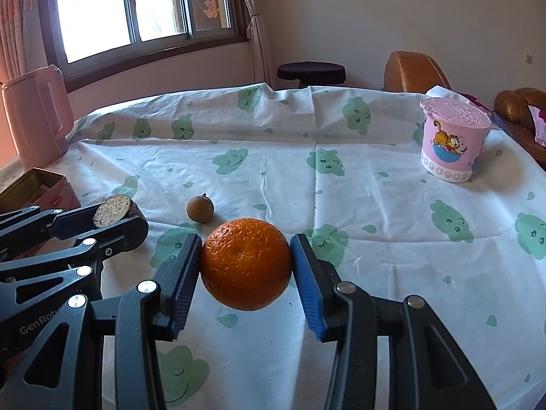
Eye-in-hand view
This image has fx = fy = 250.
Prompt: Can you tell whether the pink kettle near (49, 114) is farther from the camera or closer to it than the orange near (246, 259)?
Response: farther

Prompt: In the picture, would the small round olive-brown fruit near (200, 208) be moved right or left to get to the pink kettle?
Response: left

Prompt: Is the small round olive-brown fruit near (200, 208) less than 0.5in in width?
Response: No

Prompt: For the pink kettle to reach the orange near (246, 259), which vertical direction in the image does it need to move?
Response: down

